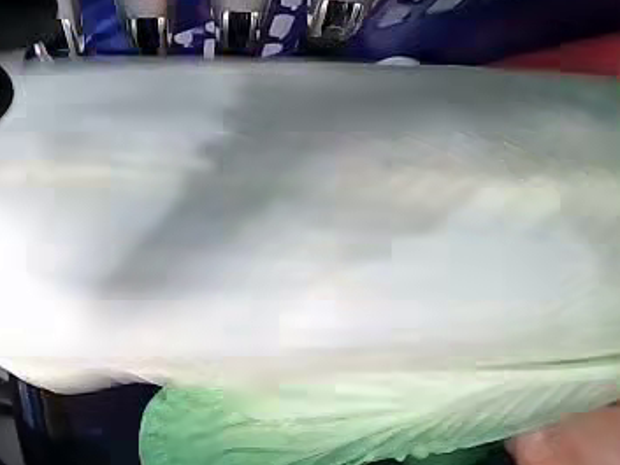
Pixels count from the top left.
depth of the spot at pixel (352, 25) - 0.14 m
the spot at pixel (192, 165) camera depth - 0.11 m
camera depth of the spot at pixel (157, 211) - 0.11 m
